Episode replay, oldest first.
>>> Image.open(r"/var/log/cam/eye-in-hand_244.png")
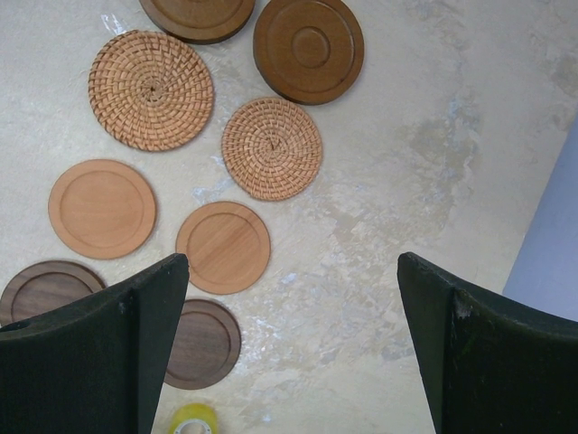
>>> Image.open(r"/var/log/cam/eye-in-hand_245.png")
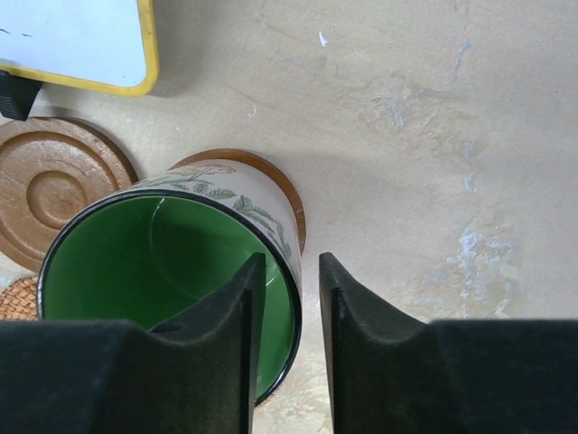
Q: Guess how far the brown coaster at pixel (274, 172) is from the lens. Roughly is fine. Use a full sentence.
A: The camera sees the brown coaster at pixel (274, 172) at a depth of 233 mm.
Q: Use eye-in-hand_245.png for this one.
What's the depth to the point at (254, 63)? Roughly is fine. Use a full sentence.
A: The point at (254, 63) is at a depth of 222 mm.
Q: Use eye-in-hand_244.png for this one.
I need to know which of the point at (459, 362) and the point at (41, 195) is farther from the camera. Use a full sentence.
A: Comparing the point at (41, 195) and the point at (459, 362), the more distant object is the point at (41, 195).
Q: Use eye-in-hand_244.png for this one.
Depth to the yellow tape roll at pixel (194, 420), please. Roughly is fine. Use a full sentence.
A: The depth of the yellow tape roll at pixel (194, 420) is 336 mm.
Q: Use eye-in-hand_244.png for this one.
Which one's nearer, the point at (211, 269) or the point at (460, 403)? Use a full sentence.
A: Out of the point at (211, 269) and the point at (460, 403), closest to the camera is the point at (460, 403).
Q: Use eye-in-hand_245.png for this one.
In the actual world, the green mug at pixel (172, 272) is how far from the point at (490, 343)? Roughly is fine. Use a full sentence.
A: The vector from the green mug at pixel (172, 272) to the point at (490, 343) has a length of 210 mm.
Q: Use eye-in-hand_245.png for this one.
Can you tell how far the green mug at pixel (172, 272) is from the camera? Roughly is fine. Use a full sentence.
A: The estimated depth of the green mug at pixel (172, 272) from the camera is 220 mm.
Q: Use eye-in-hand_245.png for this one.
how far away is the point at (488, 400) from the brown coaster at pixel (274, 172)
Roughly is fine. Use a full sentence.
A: As the crow flies, the brown coaster at pixel (274, 172) to the point at (488, 400) is 210 mm.
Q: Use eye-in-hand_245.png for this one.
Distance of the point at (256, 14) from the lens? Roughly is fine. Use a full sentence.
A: The depth of the point at (256, 14) is 214 mm.
